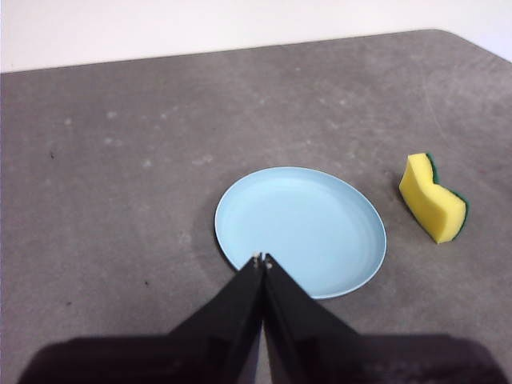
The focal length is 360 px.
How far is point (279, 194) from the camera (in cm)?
48.6
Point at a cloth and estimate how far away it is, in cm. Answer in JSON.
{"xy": [432, 200], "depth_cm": 43.6}
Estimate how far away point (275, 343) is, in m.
0.10
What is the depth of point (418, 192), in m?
0.46
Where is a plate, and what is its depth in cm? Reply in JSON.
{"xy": [300, 230], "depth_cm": 44.6}
